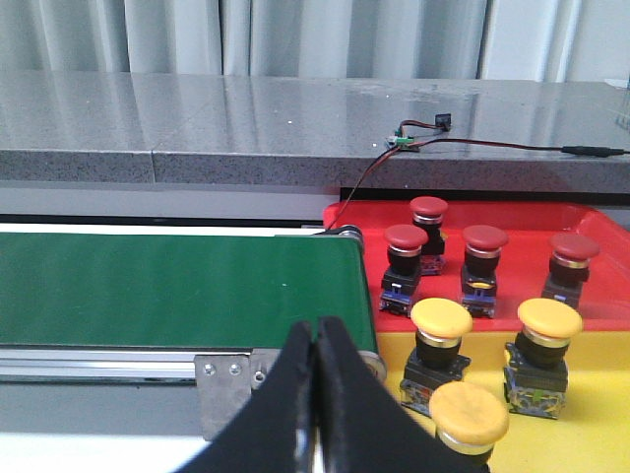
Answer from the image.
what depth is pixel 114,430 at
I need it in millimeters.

319 millimeters

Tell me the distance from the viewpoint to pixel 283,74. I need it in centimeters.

117.0 centimeters

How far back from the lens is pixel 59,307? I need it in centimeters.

32.6 centimeters

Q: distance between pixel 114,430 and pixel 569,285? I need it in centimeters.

35.9 centimeters

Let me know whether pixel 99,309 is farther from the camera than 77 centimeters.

No

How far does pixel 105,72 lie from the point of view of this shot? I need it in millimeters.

1113 millimeters

